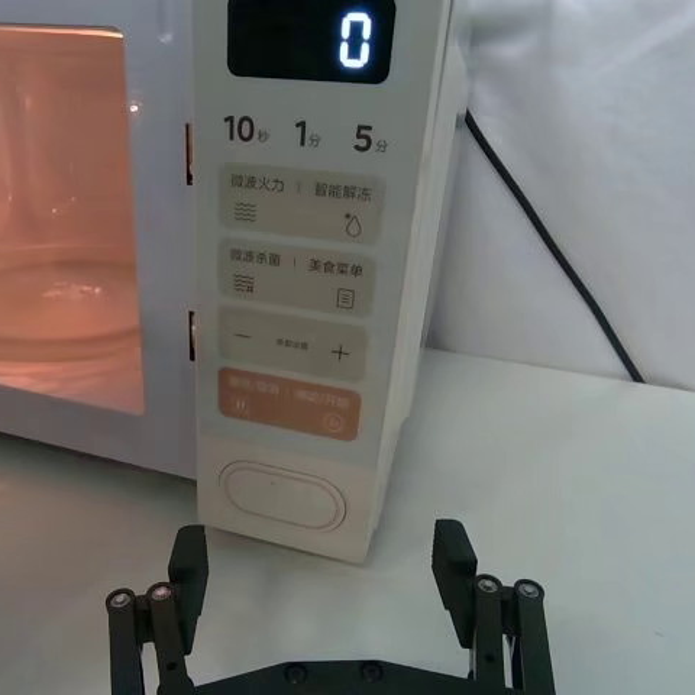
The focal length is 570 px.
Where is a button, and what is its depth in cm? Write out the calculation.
Location: (284, 497)
Edges: (221, 480), (344, 511)
Span in pixels = √((344 - 221)² + (511 - 480)²) = 127 px
True span ≈ 5.7 cm
Depth = focal length × true span / span in pixels = 570 × 5.7 / 127 = 25.6 cm
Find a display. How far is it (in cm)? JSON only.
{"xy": [359, 41], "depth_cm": 17.3}
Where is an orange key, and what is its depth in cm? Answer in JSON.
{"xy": [287, 410], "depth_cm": 23.2}
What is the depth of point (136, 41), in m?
0.19
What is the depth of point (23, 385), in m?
0.32
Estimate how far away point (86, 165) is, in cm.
53.6
